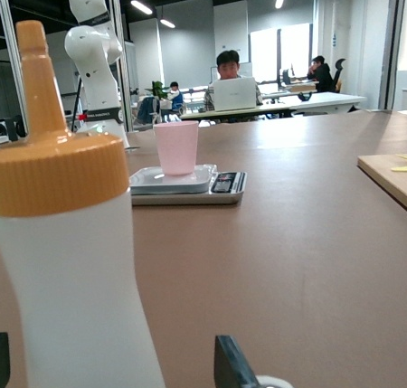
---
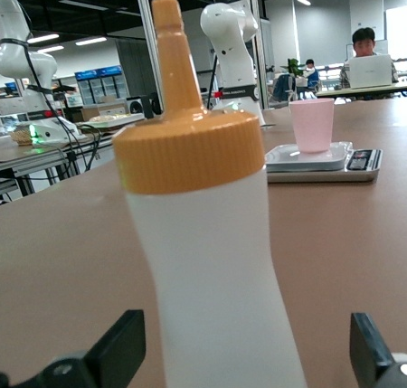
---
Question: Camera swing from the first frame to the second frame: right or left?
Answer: Left.

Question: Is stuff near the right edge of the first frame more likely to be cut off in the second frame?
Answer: Yes.

